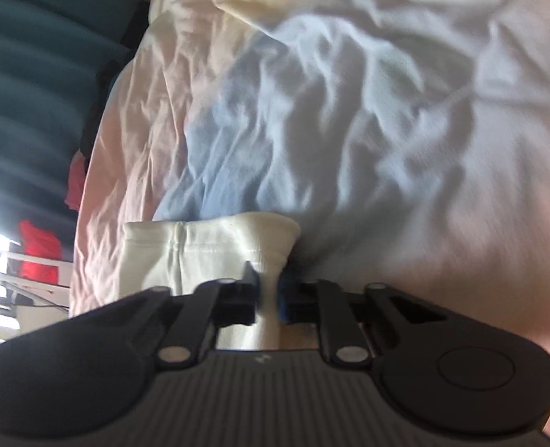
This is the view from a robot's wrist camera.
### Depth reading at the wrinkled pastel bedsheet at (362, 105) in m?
approximately 0.156 m

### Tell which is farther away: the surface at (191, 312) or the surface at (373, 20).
the surface at (373, 20)

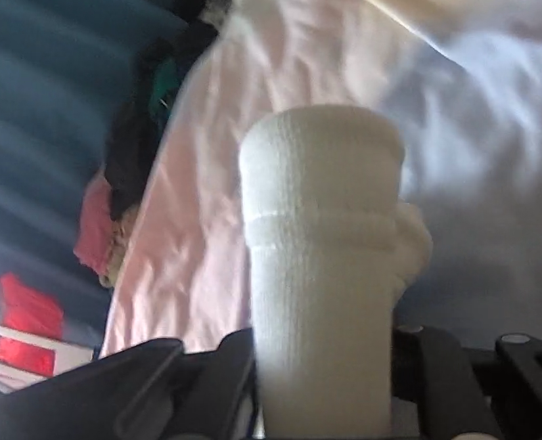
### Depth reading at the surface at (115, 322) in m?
approximately 0.590 m

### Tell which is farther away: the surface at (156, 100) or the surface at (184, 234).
the surface at (156, 100)

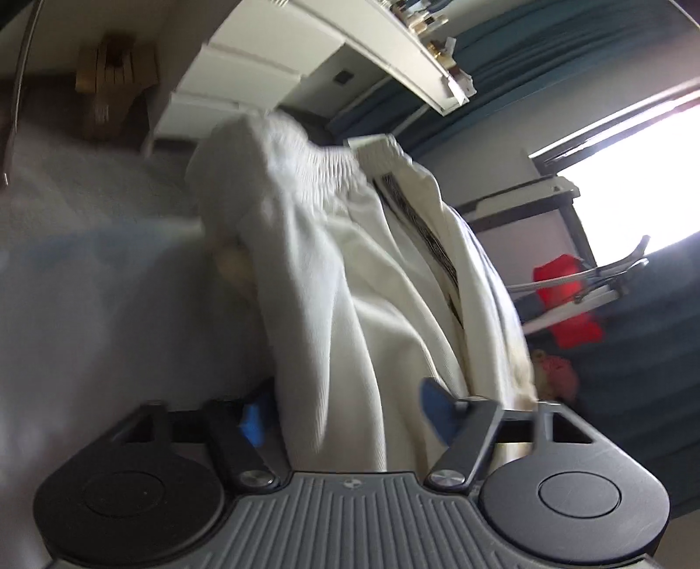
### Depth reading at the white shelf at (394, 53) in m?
approximately 0.829 m

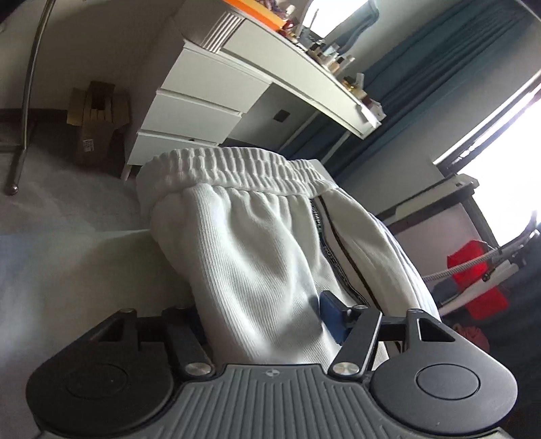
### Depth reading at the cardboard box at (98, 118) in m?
approximately 0.719 m

